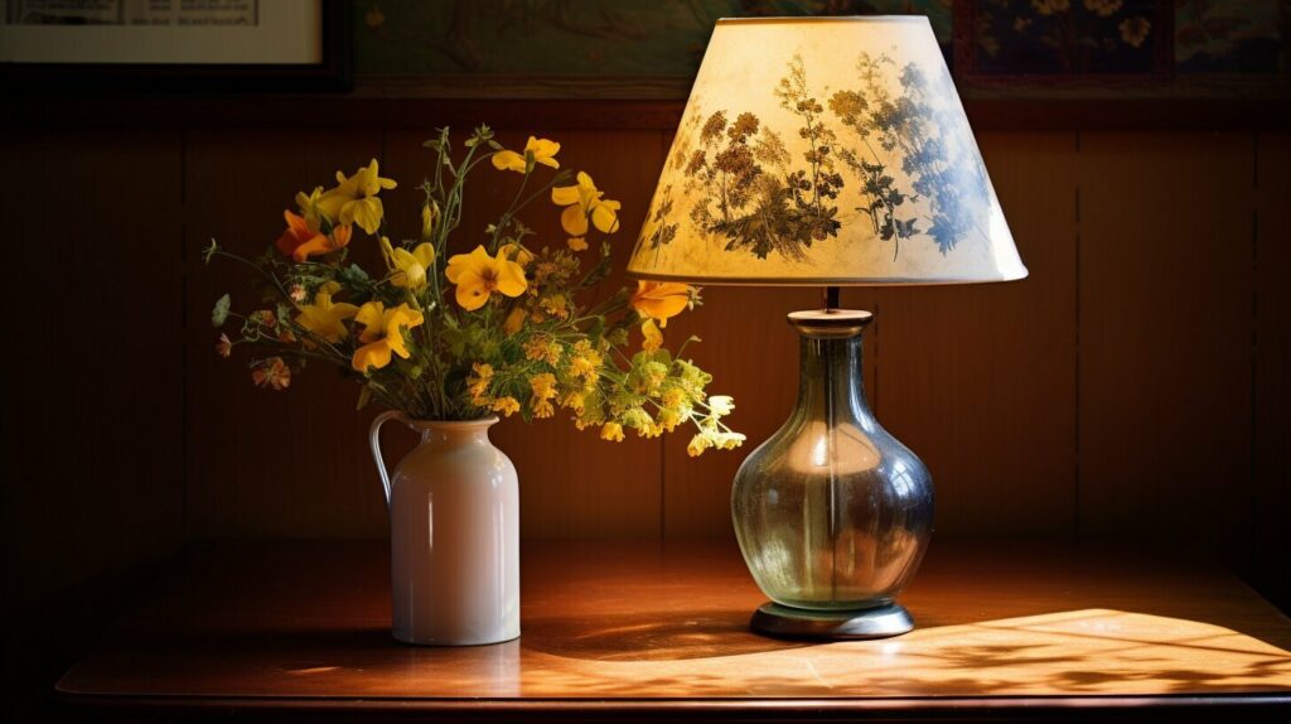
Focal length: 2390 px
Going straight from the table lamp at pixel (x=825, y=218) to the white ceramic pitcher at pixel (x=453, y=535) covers 0.44 metres.
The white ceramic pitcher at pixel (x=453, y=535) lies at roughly 2.17 metres from the camera.
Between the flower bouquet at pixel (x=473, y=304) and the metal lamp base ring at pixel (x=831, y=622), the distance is 0.44 metres.
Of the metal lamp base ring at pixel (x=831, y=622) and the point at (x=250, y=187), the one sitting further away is the point at (x=250, y=187).
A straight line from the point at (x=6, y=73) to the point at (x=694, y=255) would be 0.86 metres long.
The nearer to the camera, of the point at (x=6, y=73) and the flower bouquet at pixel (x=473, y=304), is the flower bouquet at pixel (x=473, y=304).
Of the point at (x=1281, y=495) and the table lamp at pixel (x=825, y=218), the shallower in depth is the table lamp at pixel (x=825, y=218).
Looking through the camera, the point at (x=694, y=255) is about 2.14 metres away.
